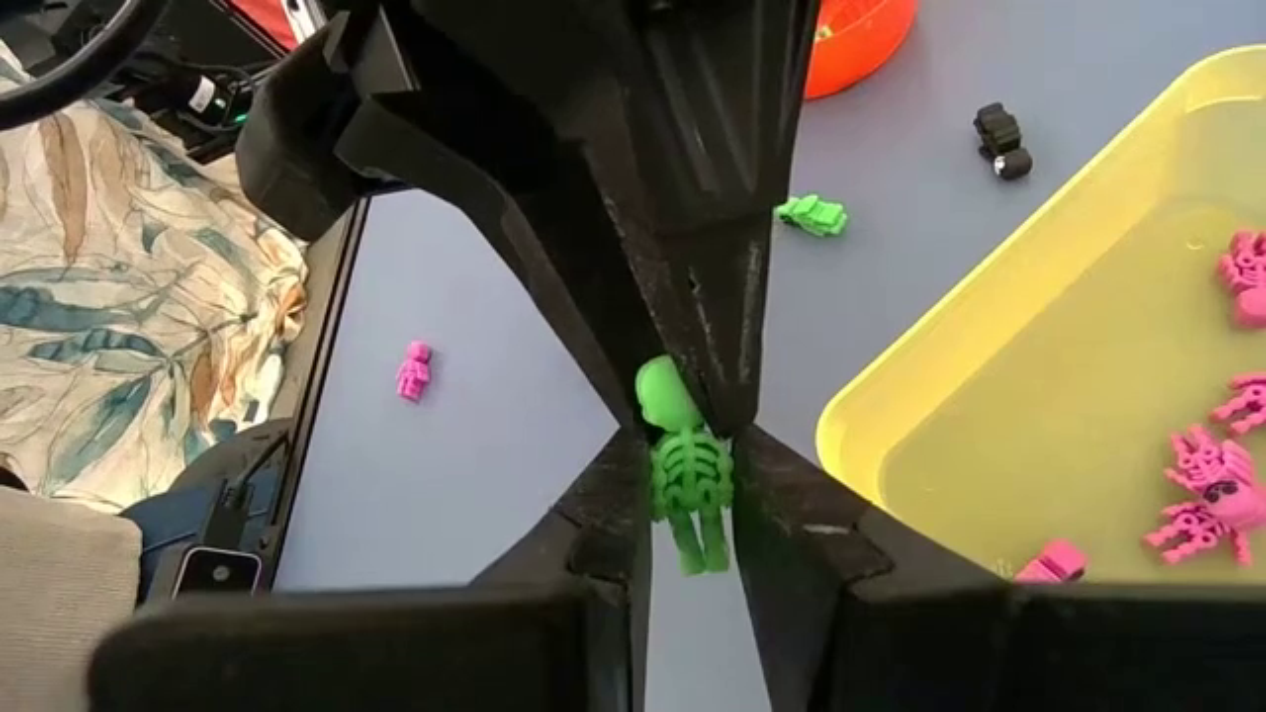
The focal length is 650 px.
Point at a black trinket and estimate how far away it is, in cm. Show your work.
Location: (1003, 137)
Opposite edges: (986, 105), (1015, 179)
Span in the image = √((1015 - 986)² + (179 - 105)²) = 79 px
True span ≈ 3.6 cm
Depth = focal length × true span / span in the image = 650 × 3.6 / 79 = 29.6 cm
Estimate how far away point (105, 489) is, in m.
1.77
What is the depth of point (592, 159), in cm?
8.7
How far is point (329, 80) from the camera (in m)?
0.13
